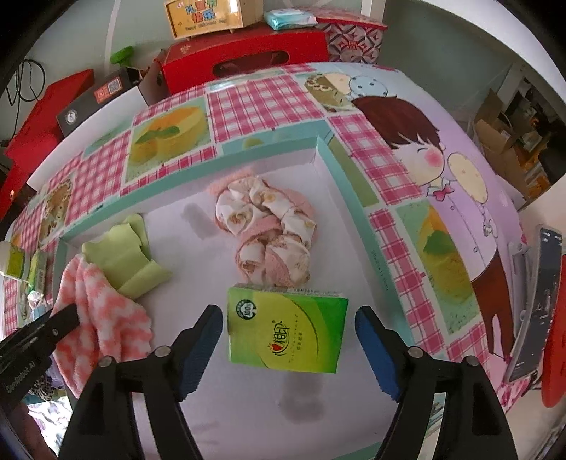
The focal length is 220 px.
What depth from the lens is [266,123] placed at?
20.3 centimetres

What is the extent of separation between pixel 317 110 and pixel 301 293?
0.206 meters

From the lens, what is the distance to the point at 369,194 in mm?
169

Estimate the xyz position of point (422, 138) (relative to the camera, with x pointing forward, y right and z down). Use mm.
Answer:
(188, 154, -127)

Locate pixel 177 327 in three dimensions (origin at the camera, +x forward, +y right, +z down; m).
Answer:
(0.137, -0.080, 0.056)

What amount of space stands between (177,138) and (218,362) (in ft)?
0.762

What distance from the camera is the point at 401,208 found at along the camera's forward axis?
163mm

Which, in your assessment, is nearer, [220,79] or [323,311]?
[323,311]

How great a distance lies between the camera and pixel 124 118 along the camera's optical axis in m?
0.262

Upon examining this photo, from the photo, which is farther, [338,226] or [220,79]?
[220,79]

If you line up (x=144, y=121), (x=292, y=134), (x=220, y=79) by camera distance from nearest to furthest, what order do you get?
(x=292, y=134) → (x=144, y=121) → (x=220, y=79)

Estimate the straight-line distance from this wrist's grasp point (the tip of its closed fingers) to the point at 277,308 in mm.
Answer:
24

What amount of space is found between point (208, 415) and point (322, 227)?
164mm

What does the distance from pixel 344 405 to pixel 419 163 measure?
223 millimetres

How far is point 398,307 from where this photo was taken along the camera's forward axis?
0.114 metres

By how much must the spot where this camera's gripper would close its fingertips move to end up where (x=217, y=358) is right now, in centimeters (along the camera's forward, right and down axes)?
(0.1, -4.9, 3.8)

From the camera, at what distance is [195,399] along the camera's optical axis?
0.119 metres

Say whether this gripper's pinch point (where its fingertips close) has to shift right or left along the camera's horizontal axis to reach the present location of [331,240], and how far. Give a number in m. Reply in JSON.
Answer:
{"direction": "right", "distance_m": 0.032}

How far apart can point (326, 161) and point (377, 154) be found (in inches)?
2.72

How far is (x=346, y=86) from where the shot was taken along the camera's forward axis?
0.229m

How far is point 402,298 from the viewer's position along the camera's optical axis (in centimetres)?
14.0

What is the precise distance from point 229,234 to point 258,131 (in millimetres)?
119

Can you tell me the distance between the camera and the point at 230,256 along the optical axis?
0.505 ft

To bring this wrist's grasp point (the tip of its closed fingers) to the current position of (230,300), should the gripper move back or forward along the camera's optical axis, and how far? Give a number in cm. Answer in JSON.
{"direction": "back", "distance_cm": 2.1}

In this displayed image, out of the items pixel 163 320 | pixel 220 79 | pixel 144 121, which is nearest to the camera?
pixel 163 320

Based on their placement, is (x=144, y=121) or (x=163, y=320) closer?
(x=163, y=320)

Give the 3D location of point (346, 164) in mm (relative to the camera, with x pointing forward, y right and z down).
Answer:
(182, 54, -77)
